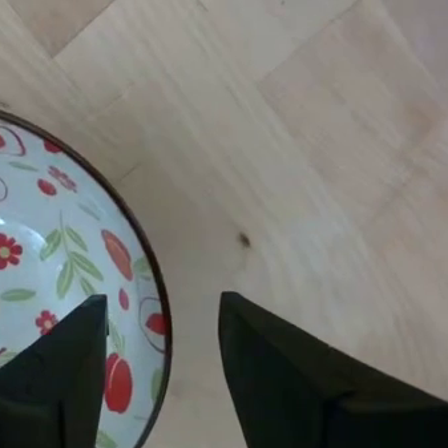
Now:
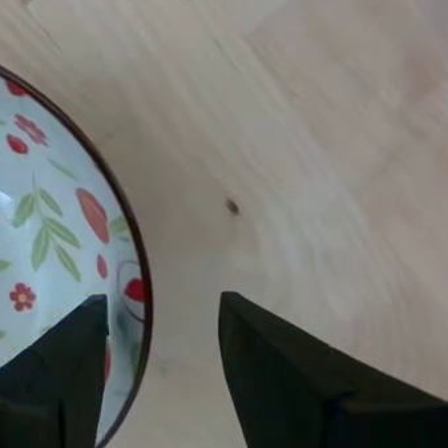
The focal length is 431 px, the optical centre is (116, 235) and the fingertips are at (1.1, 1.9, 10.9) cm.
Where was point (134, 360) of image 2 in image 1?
[155, 388]
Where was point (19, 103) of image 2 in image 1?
[54, 158]
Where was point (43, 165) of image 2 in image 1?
[70, 206]
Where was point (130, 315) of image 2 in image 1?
[151, 346]
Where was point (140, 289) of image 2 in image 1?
[160, 323]
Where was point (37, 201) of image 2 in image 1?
[64, 237]
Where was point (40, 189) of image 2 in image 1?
[66, 226]
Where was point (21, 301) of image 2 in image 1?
[47, 326]
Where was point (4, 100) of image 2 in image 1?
[40, 154]
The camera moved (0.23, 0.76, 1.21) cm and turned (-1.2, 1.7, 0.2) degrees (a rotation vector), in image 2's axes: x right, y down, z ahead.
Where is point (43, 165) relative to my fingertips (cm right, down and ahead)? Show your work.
Same point in image 1: (70, 206)
Lens distortion: small
With the camera's turn undone = (70, 206) rotated by (1.2, -1.7, -0.2) degrees = (57, 197)
Shift in y = 197 - 165 = 32 px
Pixels from centre = 197 - 235 = -38 px
Depth = (focal length * move down - pixels from centre * move ahead) / shift = (431 * 0.76 - (-38) * 1.21) / 32 = (327.56 - (-45.98)) / 32 = 373.54 / 32 = 11.7 cm
Right of the camera = (x - centre x) * depth / focal length = (43 - 116) * 11.7 / 431 = -2.0 cm
Down from the camera = (y - centre y) * depth / focal length = (165 - 235) * 11.7 / 431 = -1.9 cm
From the fingertips = (right, down, depth) - fingertips = (-2.0, -1.9, 11.7) - (1.1, 1.9, 10.9) = (-3.1, -3.8, 0.8) cm
Between the fingers? no
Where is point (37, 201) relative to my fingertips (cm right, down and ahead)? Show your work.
Same point in image 1: (64, 237)
Lens distortion: small
With the camera's turn undone = (64, 237) rotated by (1.2, -1.7, -0.2) degrees = (51, 228)
Shift in y = 228 - 201 = 27 px
Pixels from centre = 228 - 235 = -7 px
Depth = (focal length * move down - pixels from centre * move ahead) / shift = (431 * 0.76 - (-7) * 1.21) / 27 = (327.56 - (-8.47)) / 27 = 336.03 / 27 = 12.4 cm
Right of the camera = (x - centre x) * depth / focal length = (37 - 116) * 12.4 / 431 = -2.3 cm
Down from the camera = (y - centre y) * depth / focal length = (201 - 235) * 12.4 / 431 = -1.0 cm
From the fingertips = (right, down, depth) - fingertips = (-2.3, -1.0, 12.4) - (1.1, 1.9, 10.9) = (-3.4, -2.9, 1.5) cm
Between the fingers? no
